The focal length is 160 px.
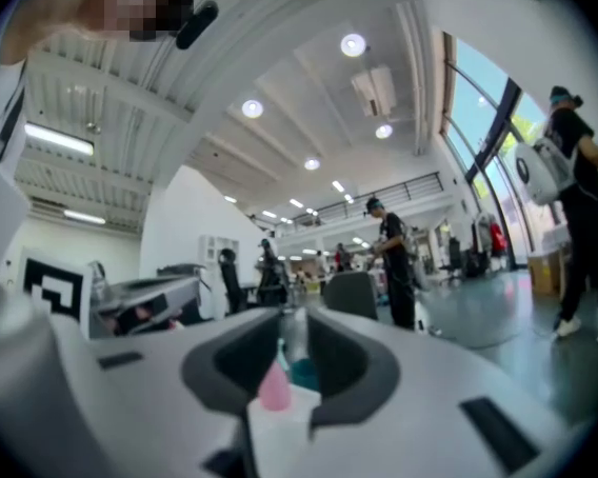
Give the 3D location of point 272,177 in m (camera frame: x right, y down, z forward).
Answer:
(-1.322, -3.077, 7.496)

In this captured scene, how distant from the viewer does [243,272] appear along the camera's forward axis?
13.847ft

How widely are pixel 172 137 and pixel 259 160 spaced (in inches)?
212.31

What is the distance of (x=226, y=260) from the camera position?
1530 mm

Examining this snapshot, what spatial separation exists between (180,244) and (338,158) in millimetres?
6347

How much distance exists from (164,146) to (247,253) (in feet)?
11.361

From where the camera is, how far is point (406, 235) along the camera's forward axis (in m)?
1.565

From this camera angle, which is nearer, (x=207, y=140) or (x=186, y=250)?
(x=186, y=250)

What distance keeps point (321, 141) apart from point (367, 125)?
1808mm

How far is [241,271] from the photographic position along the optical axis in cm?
416.0

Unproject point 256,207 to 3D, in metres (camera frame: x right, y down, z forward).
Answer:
(-2.284, -1.670, 8.217)

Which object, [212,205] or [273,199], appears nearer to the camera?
[212,205]

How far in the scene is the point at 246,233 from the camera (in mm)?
4815

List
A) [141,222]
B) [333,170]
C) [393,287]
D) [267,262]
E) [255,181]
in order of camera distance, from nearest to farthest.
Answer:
[393,287] < [267,262] < [141,222] < [333,170] < [255,181]

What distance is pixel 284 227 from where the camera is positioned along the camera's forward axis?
7.914 metres

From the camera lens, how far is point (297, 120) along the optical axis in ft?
14.872

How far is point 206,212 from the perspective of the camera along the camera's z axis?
12.078 ft

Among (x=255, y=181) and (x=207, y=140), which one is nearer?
(x=207, y=140)

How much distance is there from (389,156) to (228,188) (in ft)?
23.685

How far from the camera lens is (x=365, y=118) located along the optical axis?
436.1 cm

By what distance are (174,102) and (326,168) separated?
19.879 ft

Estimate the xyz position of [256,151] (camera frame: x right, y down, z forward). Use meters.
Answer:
(-1.716, -3.592, 5.799)

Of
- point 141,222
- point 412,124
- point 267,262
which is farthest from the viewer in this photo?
point 412,124
